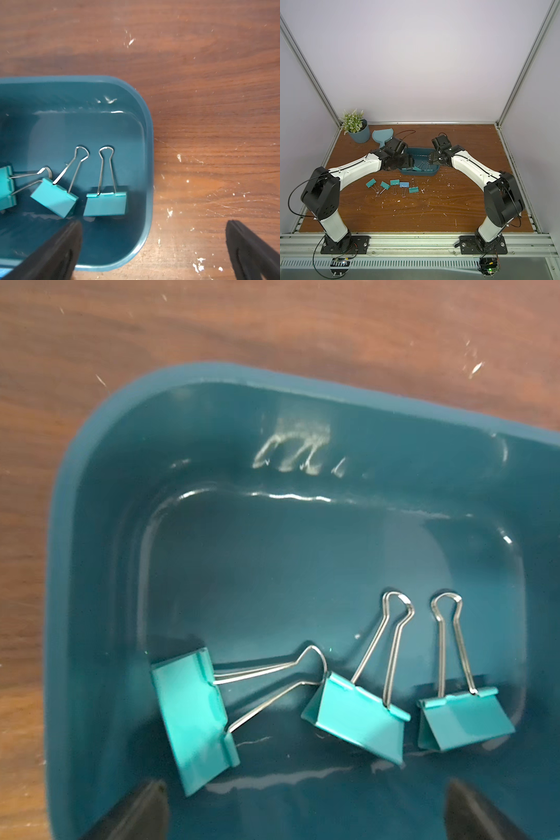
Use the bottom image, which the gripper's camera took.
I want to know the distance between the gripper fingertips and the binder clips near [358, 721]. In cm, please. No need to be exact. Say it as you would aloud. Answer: nine centimetres
